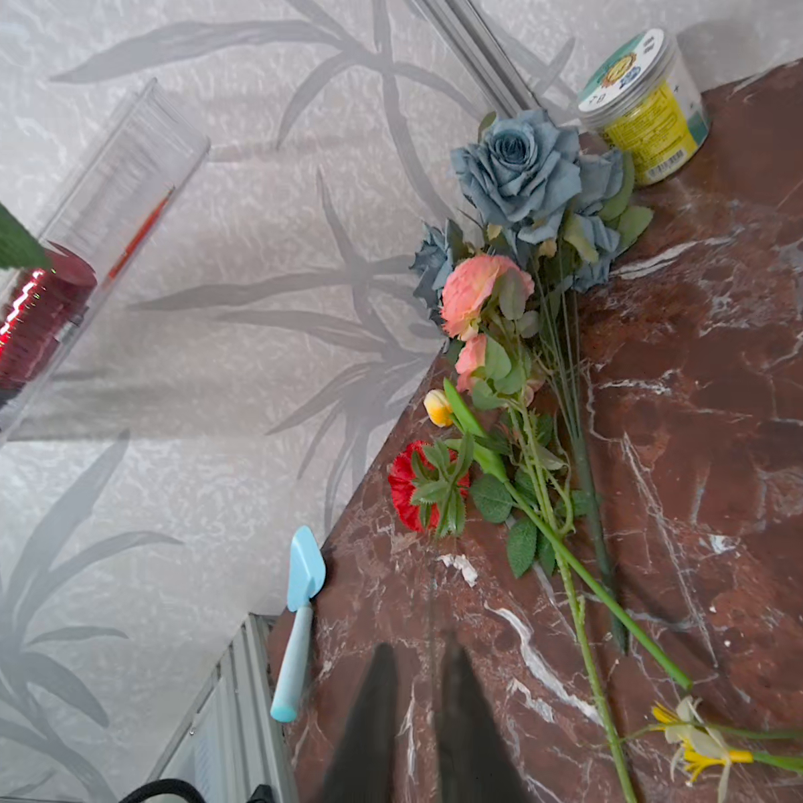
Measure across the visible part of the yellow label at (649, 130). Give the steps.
Actual size ≈ 6.3 cm
Endpoints: (635, 108), (674, 168)
Size in pixels = √((674 - 635)² + (168 - 108)²) = 72 px
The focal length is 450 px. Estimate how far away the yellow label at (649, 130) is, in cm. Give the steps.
Depth = focal length × actual size / size in pixels = 450 × 6.3 / 72 = 39.4 cm
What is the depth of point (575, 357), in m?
0.389
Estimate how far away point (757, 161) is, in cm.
34.7
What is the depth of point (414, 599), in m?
0.397
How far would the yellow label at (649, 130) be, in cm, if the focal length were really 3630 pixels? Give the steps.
Depth = focal length × actual size / size in pixels = 3630 × 6.3 / 72 = 317.6 cm
